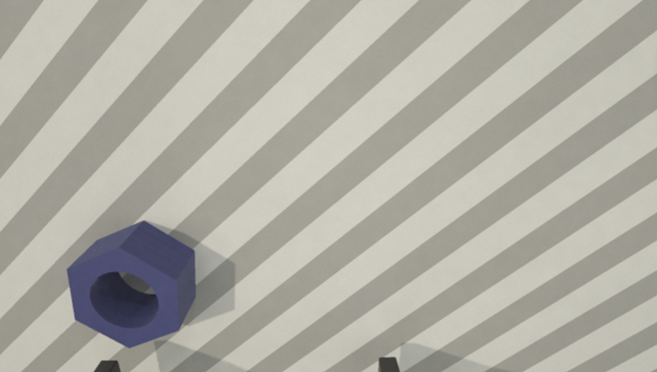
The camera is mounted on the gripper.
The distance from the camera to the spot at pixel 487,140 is 4.9 inches.
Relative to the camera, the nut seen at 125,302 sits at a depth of 5.7 inches.
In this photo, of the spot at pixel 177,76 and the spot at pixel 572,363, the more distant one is the spot at pixel 572,363.
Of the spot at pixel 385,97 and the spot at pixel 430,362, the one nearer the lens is the spot at pixel 385,97.
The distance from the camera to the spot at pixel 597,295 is 5.7 inches.
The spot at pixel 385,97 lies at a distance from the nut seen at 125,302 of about 4.2 inches.
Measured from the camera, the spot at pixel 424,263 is 5.6 inches away.
